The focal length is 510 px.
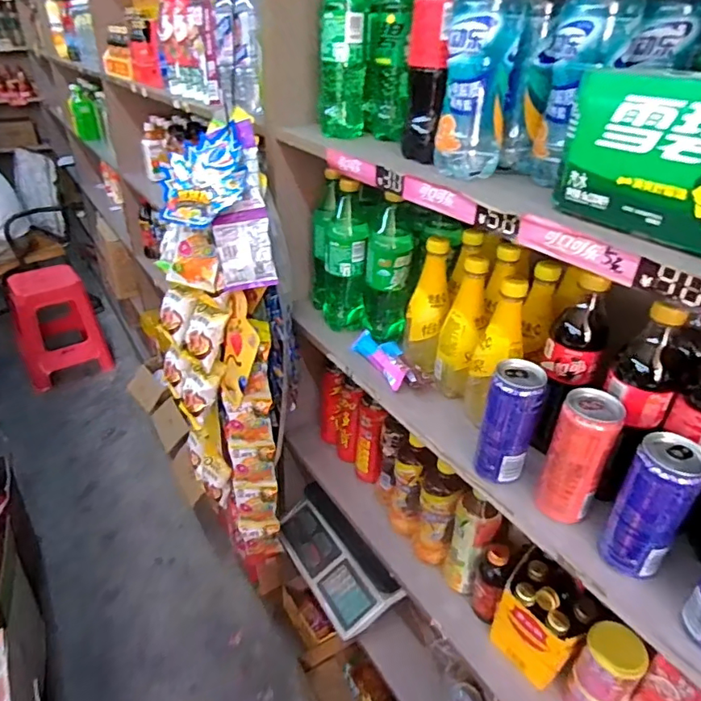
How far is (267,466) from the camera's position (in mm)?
1038

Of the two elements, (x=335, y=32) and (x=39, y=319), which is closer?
(x=335, y=32)

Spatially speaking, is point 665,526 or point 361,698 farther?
point 361,698

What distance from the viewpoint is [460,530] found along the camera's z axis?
0.772 metres

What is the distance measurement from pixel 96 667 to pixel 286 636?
50.7 centimetres

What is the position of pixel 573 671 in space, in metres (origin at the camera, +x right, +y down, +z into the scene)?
(0.286, 0.413, 0.677)

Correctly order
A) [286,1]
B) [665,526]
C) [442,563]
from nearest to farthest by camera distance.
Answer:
[665,526], [286,1], [442,563]

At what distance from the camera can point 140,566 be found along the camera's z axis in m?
1.576

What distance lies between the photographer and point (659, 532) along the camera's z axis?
47.9 centimetres

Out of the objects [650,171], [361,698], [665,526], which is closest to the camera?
[650,171]

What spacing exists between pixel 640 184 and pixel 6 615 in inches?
56.39

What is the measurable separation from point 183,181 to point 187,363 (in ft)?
1.139

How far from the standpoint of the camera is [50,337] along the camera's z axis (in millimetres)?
2158

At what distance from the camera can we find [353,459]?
3.420 ft

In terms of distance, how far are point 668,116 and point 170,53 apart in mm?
1100

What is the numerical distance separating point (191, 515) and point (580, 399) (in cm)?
150.5

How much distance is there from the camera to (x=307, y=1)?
0.735m

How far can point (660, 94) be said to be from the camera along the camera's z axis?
0.382 m

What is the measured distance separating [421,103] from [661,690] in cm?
75.3

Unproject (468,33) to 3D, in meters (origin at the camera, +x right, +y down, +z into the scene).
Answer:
(0.114, -0.307, 0.490)

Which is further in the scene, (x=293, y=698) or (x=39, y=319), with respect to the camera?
(x=39, y=319)

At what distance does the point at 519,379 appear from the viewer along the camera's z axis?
1.805 ft

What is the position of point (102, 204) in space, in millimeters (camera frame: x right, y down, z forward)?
(-1146, -674, 2321)
